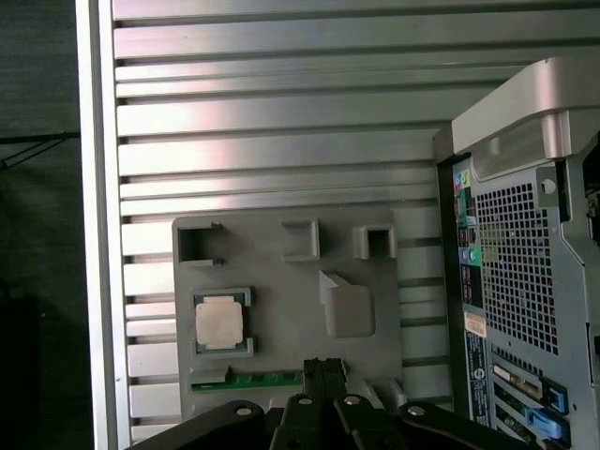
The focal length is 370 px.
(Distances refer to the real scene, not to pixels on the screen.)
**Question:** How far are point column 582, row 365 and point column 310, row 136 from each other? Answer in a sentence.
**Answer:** A string stretched from point column 582, row 365 to point column 310, row 136 would measure 281 millimeters.

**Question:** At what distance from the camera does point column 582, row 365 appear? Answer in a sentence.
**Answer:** In camera coordinates, point column 582, row 365 has a depth of 209 millimeters.

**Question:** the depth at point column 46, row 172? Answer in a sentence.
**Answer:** Seen from the camera, point column 46, row 172 lies at a depth of 1219 millimeters.

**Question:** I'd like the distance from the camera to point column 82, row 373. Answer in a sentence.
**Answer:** Along the camera's viewing axis, point column 82, row 373 is 1182 millimeters out.

